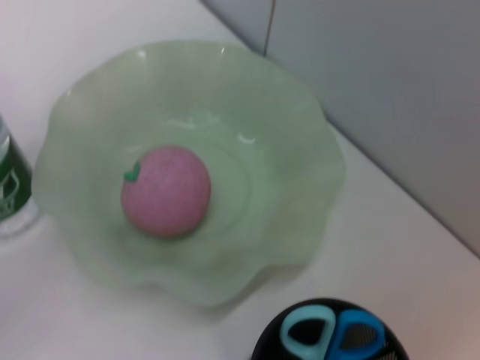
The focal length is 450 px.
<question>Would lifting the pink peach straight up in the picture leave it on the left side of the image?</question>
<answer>Yes</answer>
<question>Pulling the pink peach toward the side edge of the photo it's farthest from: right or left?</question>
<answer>Right</answer>
